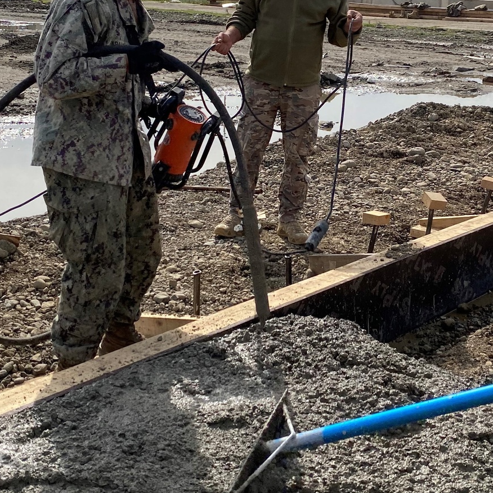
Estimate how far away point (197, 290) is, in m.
3.82
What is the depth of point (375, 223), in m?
4.50
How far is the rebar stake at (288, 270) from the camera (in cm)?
405.9
